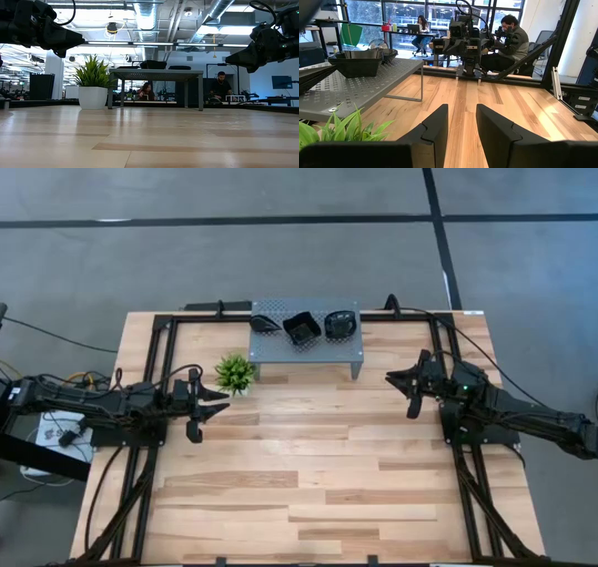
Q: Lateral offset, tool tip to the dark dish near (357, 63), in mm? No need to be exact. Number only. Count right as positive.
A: -182
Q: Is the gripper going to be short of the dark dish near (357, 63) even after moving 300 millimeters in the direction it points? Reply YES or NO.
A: NO
